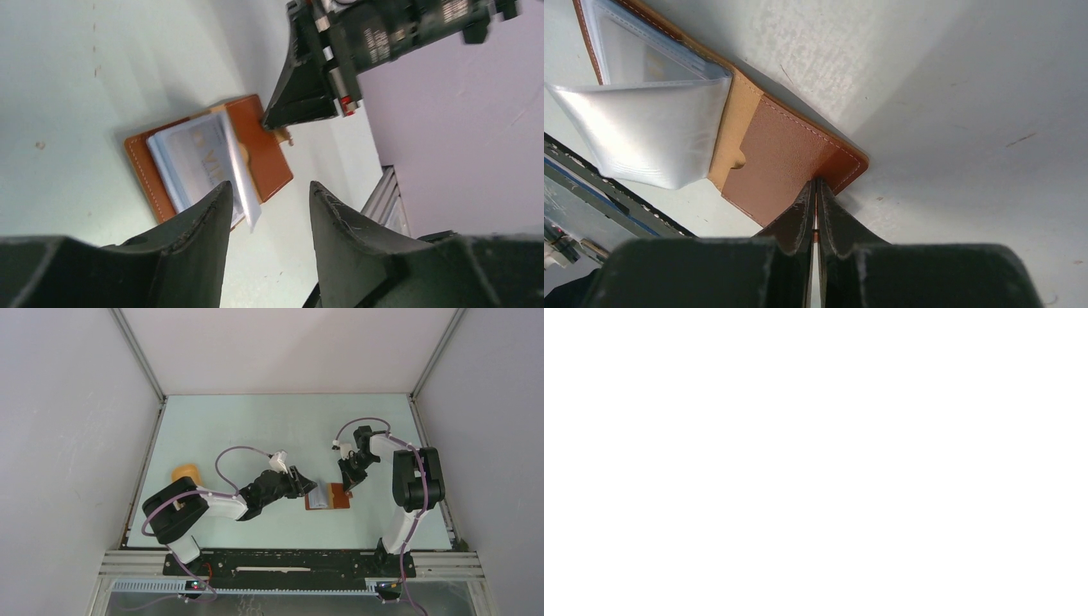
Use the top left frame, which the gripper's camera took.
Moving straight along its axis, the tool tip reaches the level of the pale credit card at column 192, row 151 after 59 mm.
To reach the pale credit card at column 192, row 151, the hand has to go left.
